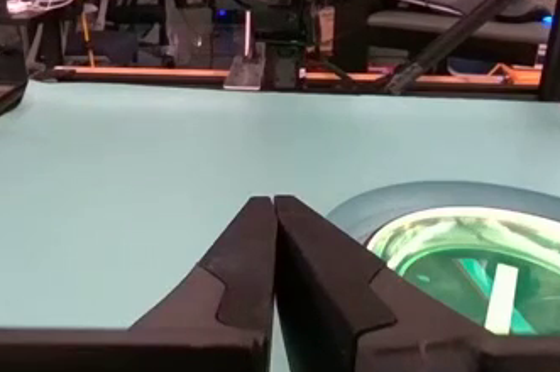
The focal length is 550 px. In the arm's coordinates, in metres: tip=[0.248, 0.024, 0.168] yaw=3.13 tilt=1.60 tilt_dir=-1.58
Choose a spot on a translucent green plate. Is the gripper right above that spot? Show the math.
Translucent green plate: pixel (518, 278)
Where the gripper would land: below the image
Offset right in the image ≈ 0.184 m
Offset up in the image ≈ 0.202 m
Image right, in the arm's axes = (cos(yaw), sin(yaw)) = (cos(3.13), sin(3.13)) = (-1.000, 0.012)
Image up, in the arm's axes = (-sin(yaw), cos(yaw)) = (-0.012, -1.000)
Move = offset right * image right + offset up * image up = 0.184 * (-1.000, 0.012) + 0.202 * (-0.012, -1.000) = (-0.186, -0.200) m
Target = tip + move = (0.248, 0.024) + (-0.186, -0.200) = (0.062, -0.176) m
Length of the move = sqrt((-0.186)^2 + (-0.200)^2) = 0.273 m
Lined up (within 0.02 m)? 0.273 >= 0.02, so no
